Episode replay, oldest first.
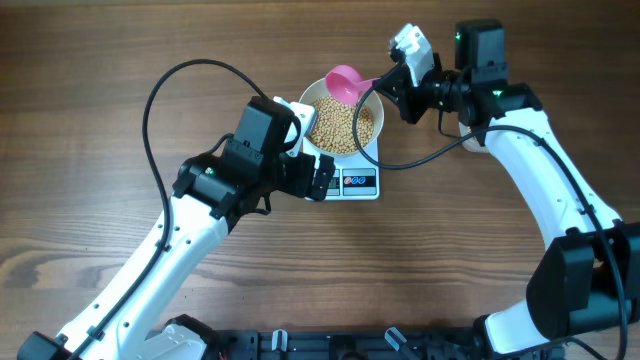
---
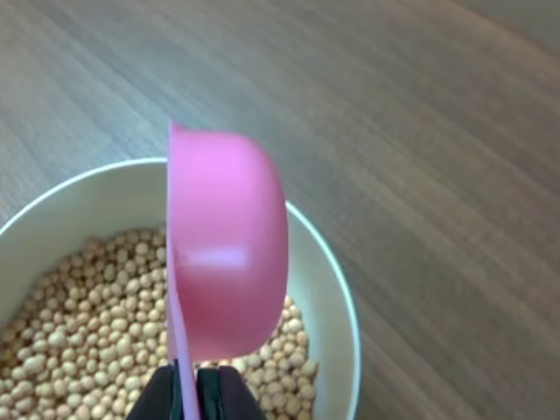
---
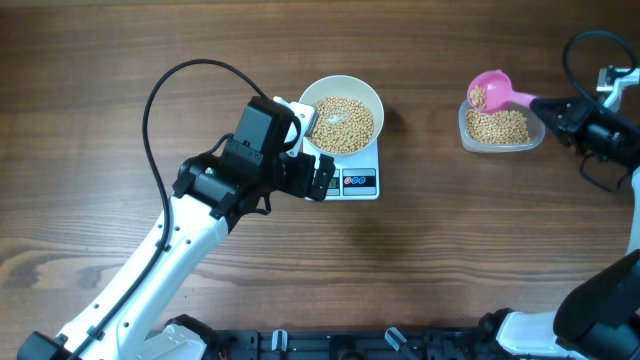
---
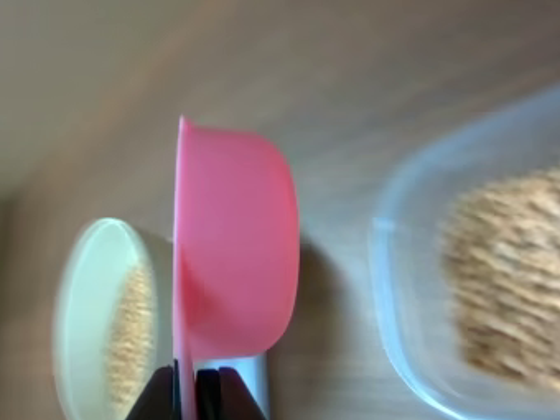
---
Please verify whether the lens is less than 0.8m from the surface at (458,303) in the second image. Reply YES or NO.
YES.
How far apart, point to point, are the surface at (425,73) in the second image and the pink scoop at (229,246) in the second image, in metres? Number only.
0.315
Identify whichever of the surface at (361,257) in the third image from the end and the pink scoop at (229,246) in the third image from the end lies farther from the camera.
surface at (361,257) in the third image from the end
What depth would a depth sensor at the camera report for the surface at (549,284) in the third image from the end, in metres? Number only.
0.317
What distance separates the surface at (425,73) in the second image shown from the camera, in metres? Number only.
0.395
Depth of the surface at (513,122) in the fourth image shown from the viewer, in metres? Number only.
0.216
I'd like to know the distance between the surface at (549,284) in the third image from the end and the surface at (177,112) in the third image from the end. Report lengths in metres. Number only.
0.257
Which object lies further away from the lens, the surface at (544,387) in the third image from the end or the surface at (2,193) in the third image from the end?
surface at (2,193) in the third image from the end
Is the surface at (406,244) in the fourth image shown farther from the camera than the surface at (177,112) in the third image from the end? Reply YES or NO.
NO.
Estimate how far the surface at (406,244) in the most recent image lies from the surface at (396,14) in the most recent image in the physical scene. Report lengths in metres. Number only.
0.177
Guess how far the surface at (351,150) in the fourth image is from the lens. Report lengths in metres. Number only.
0.372
